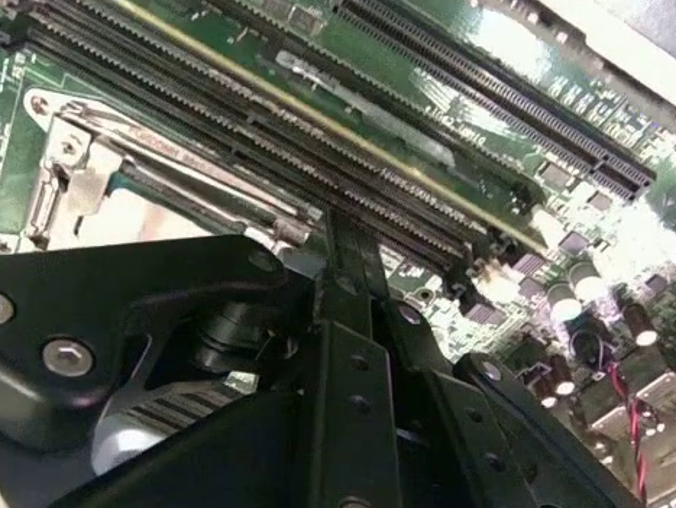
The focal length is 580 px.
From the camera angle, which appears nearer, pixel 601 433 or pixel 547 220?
pixel 547 220

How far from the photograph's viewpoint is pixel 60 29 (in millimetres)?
144

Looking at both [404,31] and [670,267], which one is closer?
[404,31]

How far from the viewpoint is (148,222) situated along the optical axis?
0.549ft

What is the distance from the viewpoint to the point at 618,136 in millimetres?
150

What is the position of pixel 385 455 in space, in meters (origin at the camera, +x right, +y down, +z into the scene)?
(0.006, 0.027, 0.077)

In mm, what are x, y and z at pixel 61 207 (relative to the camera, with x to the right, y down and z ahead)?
(-84, -14, 168)

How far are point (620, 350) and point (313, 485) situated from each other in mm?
155

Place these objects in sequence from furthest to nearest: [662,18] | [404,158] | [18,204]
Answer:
[18,204] > [404,158] > [662,18]

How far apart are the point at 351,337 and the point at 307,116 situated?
74 millimetres

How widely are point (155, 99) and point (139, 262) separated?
0.071 meters

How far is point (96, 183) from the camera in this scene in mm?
162

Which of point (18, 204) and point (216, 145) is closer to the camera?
point (216, 145)

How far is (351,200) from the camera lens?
0.166 meters

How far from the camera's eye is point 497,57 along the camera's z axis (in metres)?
0.142

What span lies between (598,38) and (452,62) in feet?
0.210

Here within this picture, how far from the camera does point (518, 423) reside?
110 mm

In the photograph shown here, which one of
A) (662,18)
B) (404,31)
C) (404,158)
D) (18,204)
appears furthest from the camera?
(18,204)

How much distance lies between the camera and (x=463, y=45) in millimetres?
140

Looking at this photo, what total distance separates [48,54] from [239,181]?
0.195 feet

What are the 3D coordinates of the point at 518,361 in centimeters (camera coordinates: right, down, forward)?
(5.9, 3.5, 19.0)

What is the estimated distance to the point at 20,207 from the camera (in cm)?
17.7

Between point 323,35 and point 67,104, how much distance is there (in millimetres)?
73
